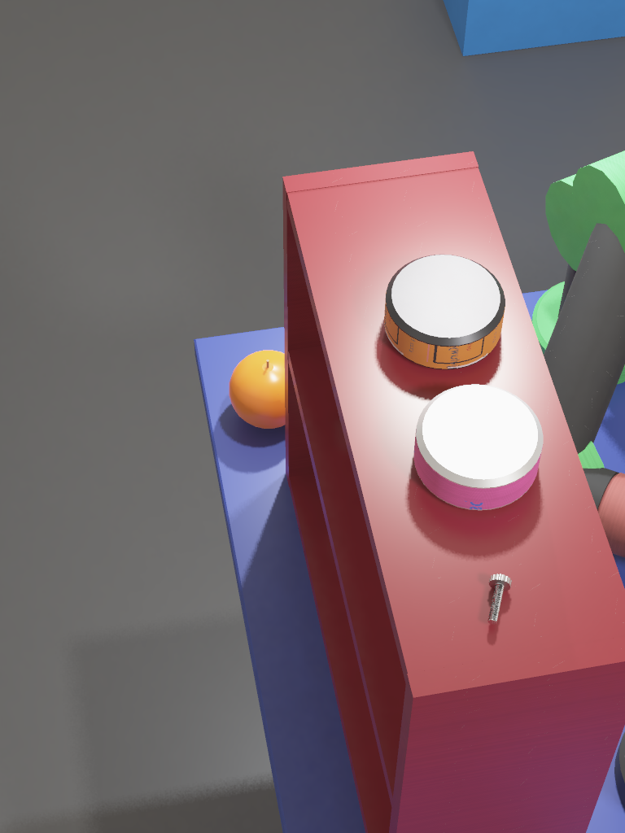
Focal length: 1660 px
In this picture, how far from the camera is the bolt at (498, 587)? Tell me briefly.
Roughly 3.5 ft.
In this picture, how far from the camera is the can at (478, 447)? Tell me briefly.
Roughly 3.6 ft.
In this picture, how far from the camera is pixel (214, 533)? Tell me briefly.
Roughly 7.7 ft.
In this picture, how far from the camera is pixel (10, 613)? Tell me briefly.
Roughly 7.5 ft.
In this picture, how far from the camera is pixel (337, 137)? Tell me briefly.
Roughly 9.3 ft.
In this picture, how far from the camera is pixel (124, 323)? Tell me briefly.
Roughly 8.5 ft.
I'd like the distance from the camera to pixel (350, 518). Tell me briefly.
The camera is 4.4 ft from pixel (350, 518).
Tell me the distance between the bolt at (498, 587) and pixel (124, 323). Tell me briefly.
Somewhere around 5.2 ft.
